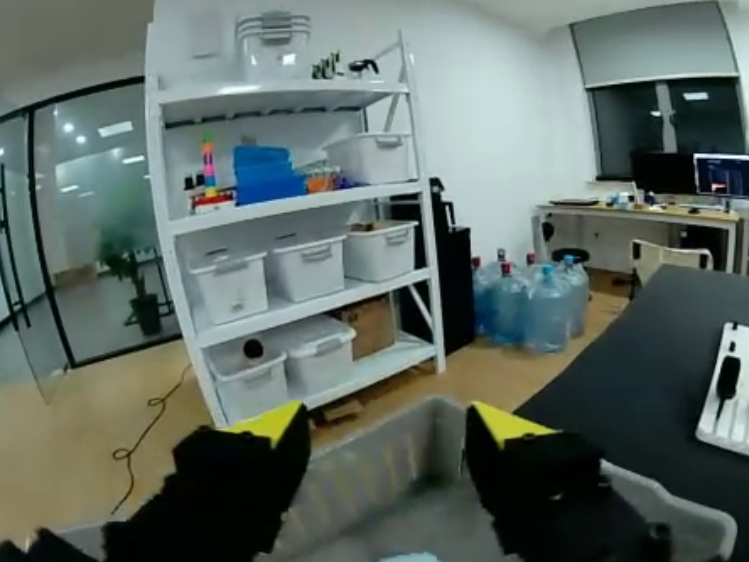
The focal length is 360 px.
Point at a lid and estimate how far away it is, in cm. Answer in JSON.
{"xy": [299, 340], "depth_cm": 148.4}
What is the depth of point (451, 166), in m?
2.244
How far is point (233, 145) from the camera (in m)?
1.559
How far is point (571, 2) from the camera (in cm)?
203.2
